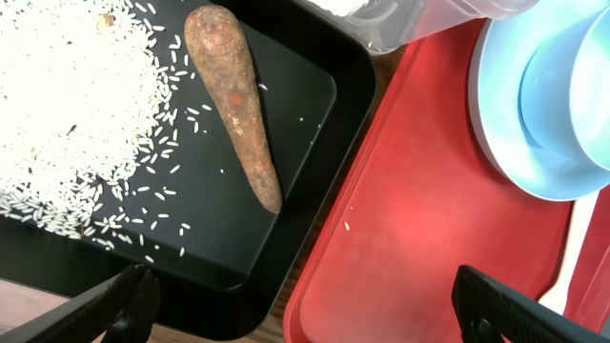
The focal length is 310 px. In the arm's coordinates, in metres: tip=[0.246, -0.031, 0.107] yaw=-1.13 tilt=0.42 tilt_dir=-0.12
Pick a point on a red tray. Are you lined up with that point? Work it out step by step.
Red tray: pixel (431, 214)
Where the gripper would land: (263, 207)
Offset right in the image ≈ 0.133 m
Offset up in the image ≈ -0.014 m
Image right, in the arm's axes = (cos(yaw), sin(yaw)) = (cos(-1.13), sin(-1.13)) = (0.427, -0.904)
Image up, in the arm's axes = (-sin(yaw), cos(yaw)) = (0.904, 0.427)
Move = offset right · image right + offset up · image up = 0.133 · (0.427, -0.904) + (-0.014) · (0.904, 0.427) = (0.044, -0.126) m
New position = tip + move = (0.246, -0.031) + (0.044, -0.126) = (0.290, -0.157) m
Length of the move = √(0.044² + (-0.126)²) = 0.133 m
Lined up (within 0.02 m)? 0.133 ≥ 0.02, so no
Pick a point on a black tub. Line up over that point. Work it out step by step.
Black tub: pixel (221, 281)
Where the gripper would land: (263, 207)
Offset right in the image ≈ -0.028 m
Offset up in the image ≈ -0.052 m
Image right, in the arm's axes = (cos(yaw), sin(yaw)) = (cos(-1.13), sin(-1.13)) = (0.427, -0.904)
Image up, in the arm's axes = (-sin(yaw), cos(yaw)) = (0.904, 0.427)
Move = offset right · image right + offset up · image up = -0.028 · (0.427, -0.904) + (-0.052) · (0.904, 0.427) = (-0.059, 0.003) m
New position = tip + move = (0.246, -0.031) + (-0.059, 0.003) = (0.187, -0.028) m
Length of the move = √((-0.059)² + 0.003²) = 0.059 m
Already lined up (within 0.02 m)? 0.059 ≥ 0.02, so no
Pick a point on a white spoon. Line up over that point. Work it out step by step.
White spoon: pixel (554, 299)
Where the gripper would land: (263, 207)
Offset right in the image ≈ 0.260 m
Offset up in the image ≈ -0.095 m
Image right, in the arm's axes = (cos(yaw), sin(yaw)) = (cos(-1.13), sin(-1.13)) = (0.427, -0.904)
Image up, in the arm's axes = (-sin(yaw), cos(yaw)) = (0.904, 0.427)
Move = offset right · image right + offset up · image up = 0.260 · (0.427, -0.904) + (-0.095) · (0.904, 0.427) = (0.025, -0.276) m
New position = tip + move = (0.246, -0.031) + (0.025, -0.276) = (0.271, -0.307) m
Length of the move = √(0.025² + (-0.276)²) = 0.277 m
Already lined up (within 0.02 m)? 0.277 ≥ 0.02, so no
